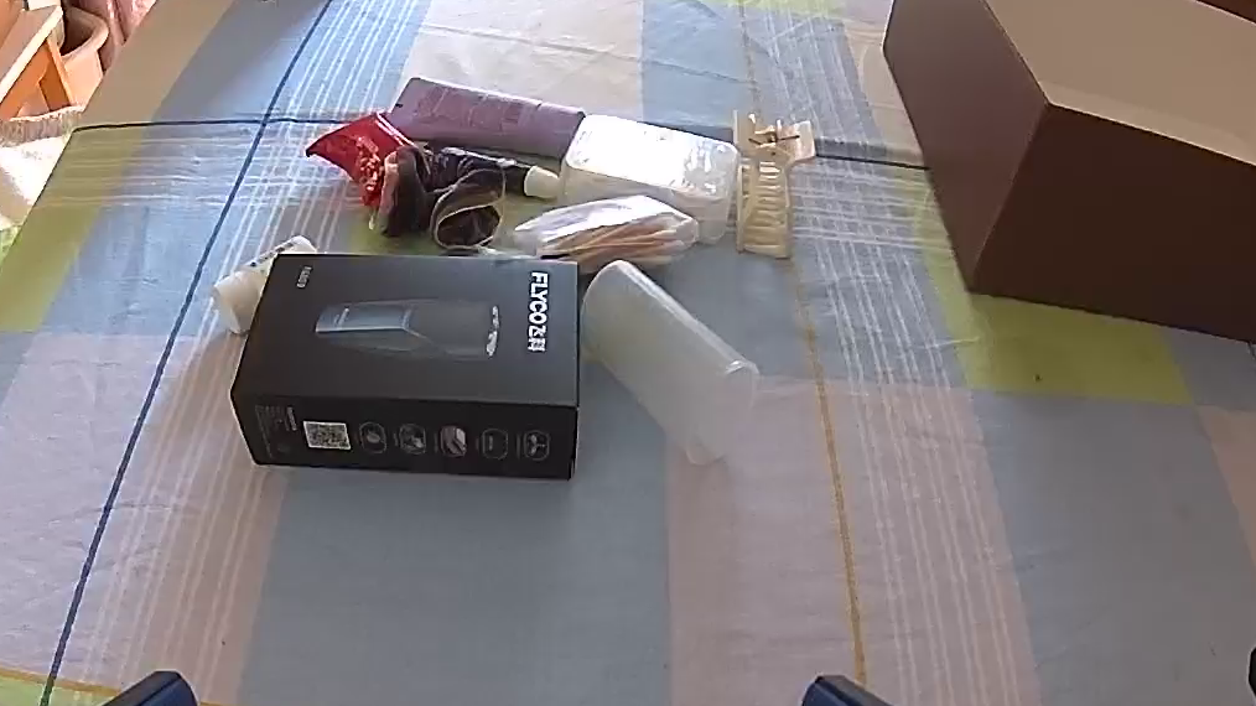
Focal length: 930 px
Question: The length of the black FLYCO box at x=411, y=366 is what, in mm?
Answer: 126 mm.

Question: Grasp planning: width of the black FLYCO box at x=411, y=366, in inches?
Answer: 3.5 in.

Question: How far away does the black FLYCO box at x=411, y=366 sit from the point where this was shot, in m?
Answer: 0.335 m.

